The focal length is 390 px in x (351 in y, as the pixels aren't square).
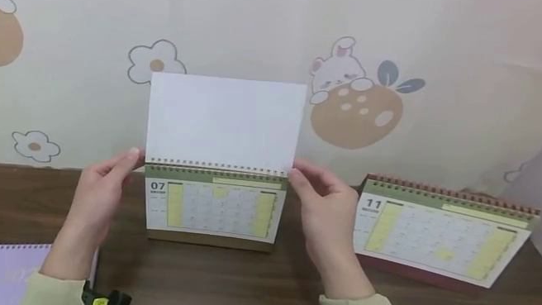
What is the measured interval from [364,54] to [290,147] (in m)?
0.19

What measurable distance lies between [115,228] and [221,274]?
19.2 centimetres

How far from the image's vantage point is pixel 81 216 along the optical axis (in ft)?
1.28

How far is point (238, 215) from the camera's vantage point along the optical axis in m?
0.55

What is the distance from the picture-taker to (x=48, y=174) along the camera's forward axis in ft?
2.10

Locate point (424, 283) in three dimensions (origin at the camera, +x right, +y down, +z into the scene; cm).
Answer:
(20.8, 20.4, 60.7)

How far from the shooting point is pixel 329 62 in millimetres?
582

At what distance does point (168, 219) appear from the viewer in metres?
0.55

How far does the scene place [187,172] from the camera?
50.6 cm

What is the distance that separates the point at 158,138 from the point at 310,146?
29.6cm

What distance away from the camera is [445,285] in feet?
1.97

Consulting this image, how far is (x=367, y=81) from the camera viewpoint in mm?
603

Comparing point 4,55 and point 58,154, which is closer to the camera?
point 4,55

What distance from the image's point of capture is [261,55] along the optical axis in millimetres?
553

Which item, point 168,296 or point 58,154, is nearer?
point 168,296

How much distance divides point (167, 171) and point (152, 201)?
0.06 m

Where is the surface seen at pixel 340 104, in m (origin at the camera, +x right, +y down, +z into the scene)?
(0.101, -0.082, 0.631)

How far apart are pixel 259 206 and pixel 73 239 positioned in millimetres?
250

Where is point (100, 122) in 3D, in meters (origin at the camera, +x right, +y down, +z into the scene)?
(-0.275, -0.054, 0.590)

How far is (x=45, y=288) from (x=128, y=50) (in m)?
0.36
